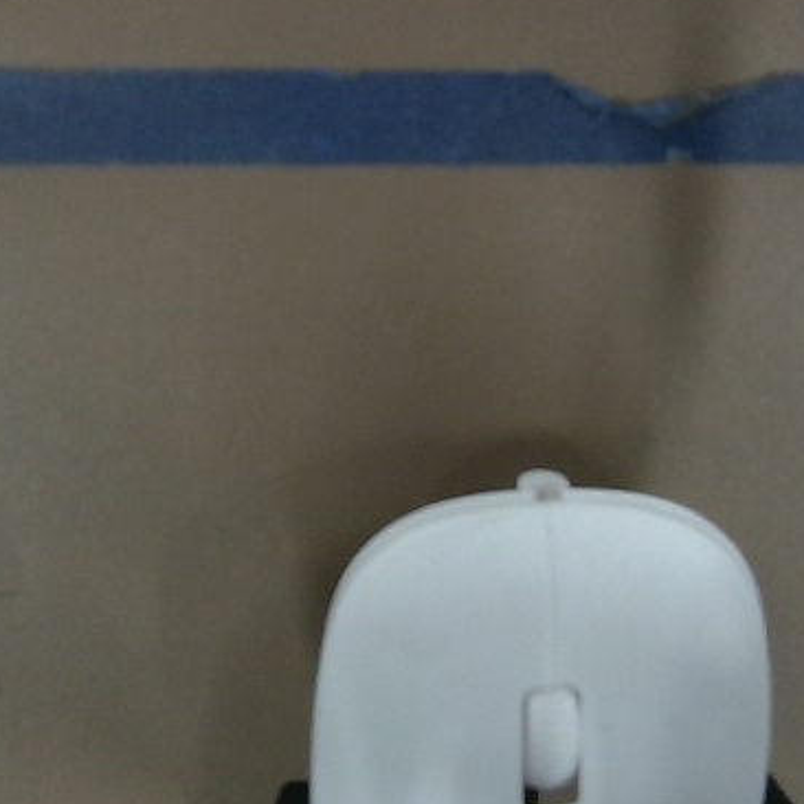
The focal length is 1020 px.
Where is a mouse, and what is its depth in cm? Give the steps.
Position in the image: (543, 706)
Endpoints: (313, 728), (767, 728)
Apparent size = 767 - 313 = 454 px
Physical size ~ 5.6 cm
Depth = focal length * physical size / apparent size = 1020 * 5.6 / 454 = 12.6 cm
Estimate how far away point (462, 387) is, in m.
0.126
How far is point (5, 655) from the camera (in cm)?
13.9
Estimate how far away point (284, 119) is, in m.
0.110
